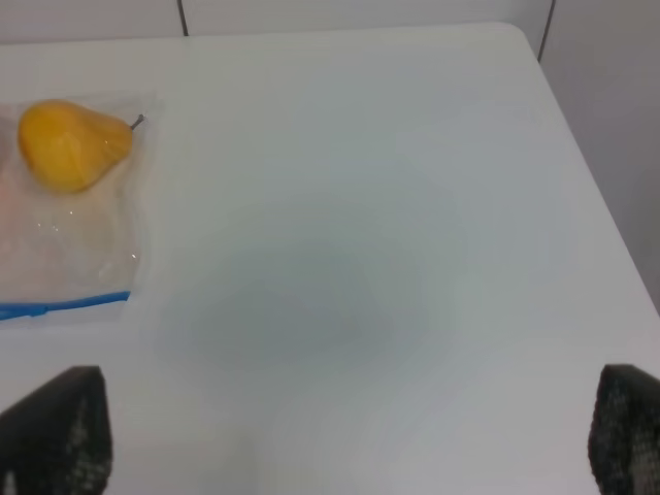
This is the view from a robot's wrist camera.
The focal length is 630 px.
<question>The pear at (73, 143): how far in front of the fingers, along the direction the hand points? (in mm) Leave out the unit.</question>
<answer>361</answer>
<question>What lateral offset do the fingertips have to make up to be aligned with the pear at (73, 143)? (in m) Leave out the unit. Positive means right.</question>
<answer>-0.180</answer>
